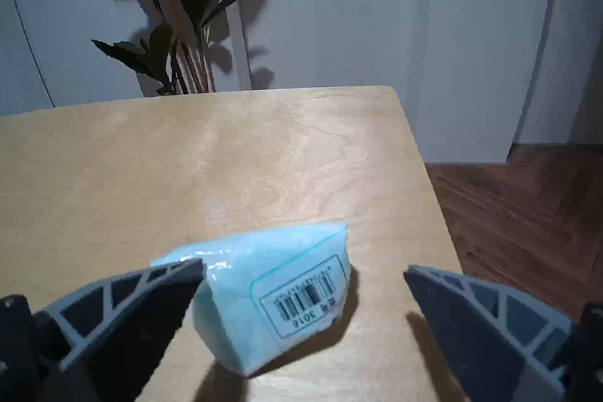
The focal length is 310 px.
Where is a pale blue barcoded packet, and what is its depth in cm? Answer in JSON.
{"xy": [272, 288], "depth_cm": 12.1}
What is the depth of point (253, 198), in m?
0.23
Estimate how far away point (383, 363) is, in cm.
13.0
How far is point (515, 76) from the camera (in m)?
1.22
